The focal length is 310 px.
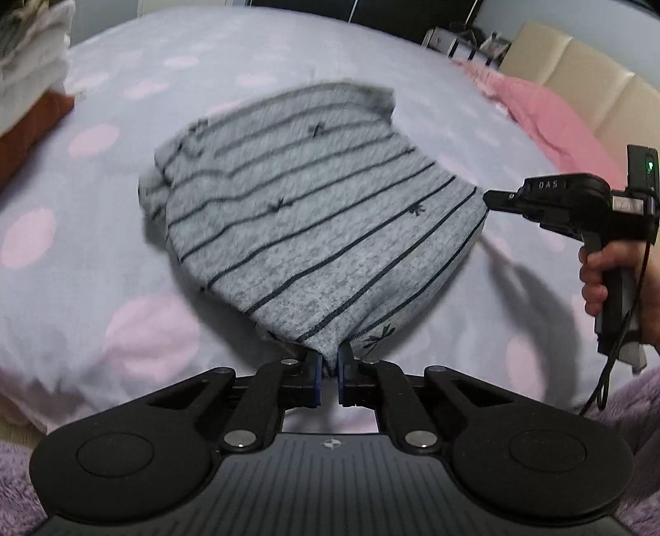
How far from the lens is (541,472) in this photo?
0.043 m

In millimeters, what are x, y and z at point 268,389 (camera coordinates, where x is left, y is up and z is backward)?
(19, -32, -84)

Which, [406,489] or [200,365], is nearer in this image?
[406,489]

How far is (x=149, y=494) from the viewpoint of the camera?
0.130 ft

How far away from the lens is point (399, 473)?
0.052 meters

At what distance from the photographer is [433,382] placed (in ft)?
0.288

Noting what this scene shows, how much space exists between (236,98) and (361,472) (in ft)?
1.465

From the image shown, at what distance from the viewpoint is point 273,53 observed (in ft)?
1.721

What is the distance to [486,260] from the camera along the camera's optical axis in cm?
30.4

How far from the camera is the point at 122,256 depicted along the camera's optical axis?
0.194m

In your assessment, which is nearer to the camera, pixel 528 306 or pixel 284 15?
pixel 528 306

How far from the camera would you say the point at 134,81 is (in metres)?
0.347

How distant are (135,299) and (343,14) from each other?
241.6 centimetres

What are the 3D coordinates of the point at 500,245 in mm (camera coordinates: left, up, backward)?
(-200, 39, -331)

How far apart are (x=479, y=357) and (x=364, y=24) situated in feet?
7.900

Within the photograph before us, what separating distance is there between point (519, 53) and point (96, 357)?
194.5cm
